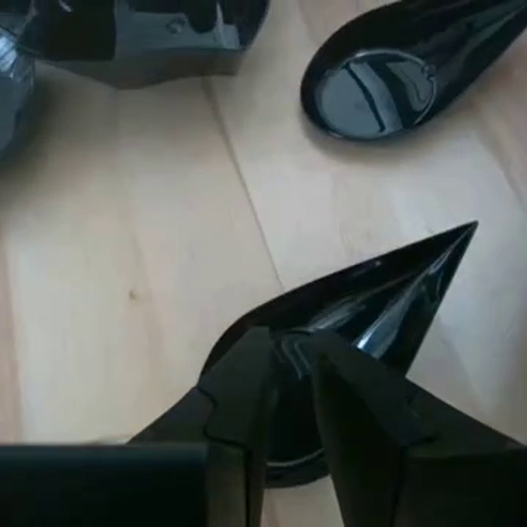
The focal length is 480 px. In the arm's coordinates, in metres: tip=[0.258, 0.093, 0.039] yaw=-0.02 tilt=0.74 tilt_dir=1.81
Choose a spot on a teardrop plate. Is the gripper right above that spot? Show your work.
Teardrop plate: pixel (356, 315)
Spot straight below the gripper: (310, 370)
Gap right in the picture ≈ 0.015 m
Gap up in the picture ≈ 0.012 m
Picture right, in the arm's axes = (cos(yaw), sin(yaw)) = (cos(-0.02), sin(-0.02)) = (1.000, -0.020)
Picture up, in the arm's axes = (-sin(yaw), cos(yaw)) = (0.020, 1.000)
Move = gap right × picture right + gap up × picture up = 0.015 × (1.000, -0.020) + 0.012 × (0.020, 1.000) = (0.015, 0.012) m
New position = tip + move = (0.258, 0.093) + (0.015, 0.012) = (0.273, 0.105) m
Distance to move = √(0.015² + 0.012²) = 0.019 m
Lined up (within 0.02 m)? 0.019 < 0.02, so yes
